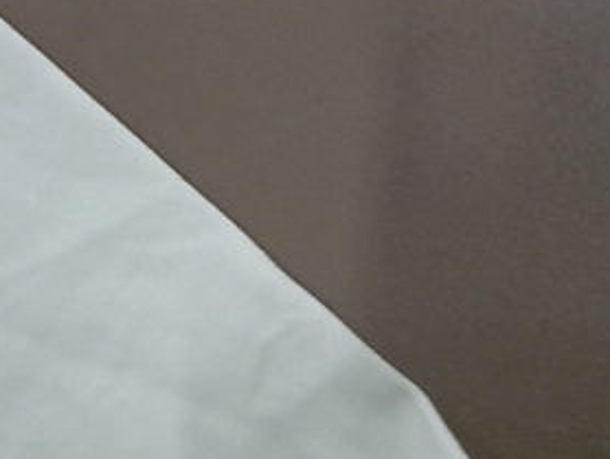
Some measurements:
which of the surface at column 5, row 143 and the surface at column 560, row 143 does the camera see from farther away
surface at column 5, row 143
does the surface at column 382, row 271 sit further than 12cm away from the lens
Yes.
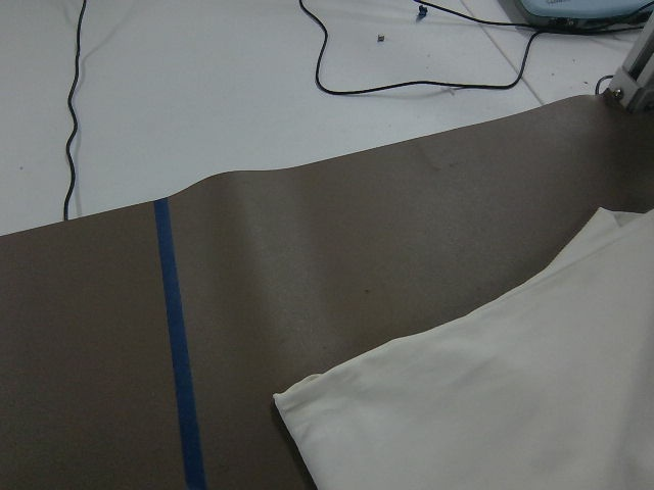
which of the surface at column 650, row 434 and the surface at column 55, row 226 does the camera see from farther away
surface at column 55, row 226
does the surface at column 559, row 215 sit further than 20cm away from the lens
Yes.
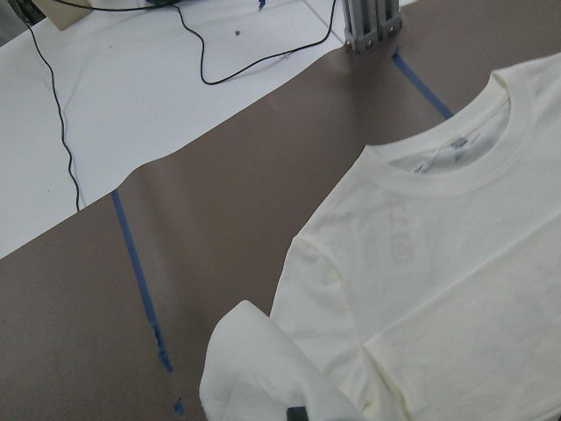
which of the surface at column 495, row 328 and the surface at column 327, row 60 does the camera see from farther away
surface at column 327, row 60
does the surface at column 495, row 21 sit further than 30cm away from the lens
Yes.
